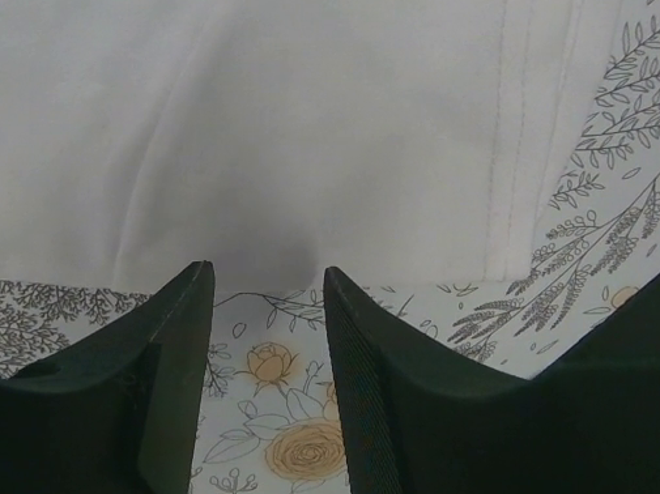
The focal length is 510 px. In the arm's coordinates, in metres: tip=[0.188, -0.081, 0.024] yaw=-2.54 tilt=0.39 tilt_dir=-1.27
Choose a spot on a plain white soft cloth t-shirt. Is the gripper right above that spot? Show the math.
Plain white soft cloth t-shirt: at (120, 89)
Going straight down, the gripper lands at: (260, 249)
Error right in the picture: about -0.036 m
Error up in the picture: about 0.052 m
Picture right, in the arm's axes = (cos(yaw), sin(yaw)) = (cos(-2.54), sin(-2.54)) = (-0.824, -0.566)
Picture up, in the arm's axes = (-sin(yaw), cos(yaw)) = (0.566, -0.824)
Move = error right * picture right + error up * picture up = -0.036 * (-0.824, -0.566) + 0.052 * (0.566, -0.824) = (0.059, -0.022) m
Target = tip + move = (0.188, -0.081) + (0.059, -0.022) = (0.247, -0.103) m
Length of the move = sqrt(0.059^2 + (-0.022)^2) = 0.063 m
Lined up (within 0.02 m)? 0.063 >= 0.02, so no
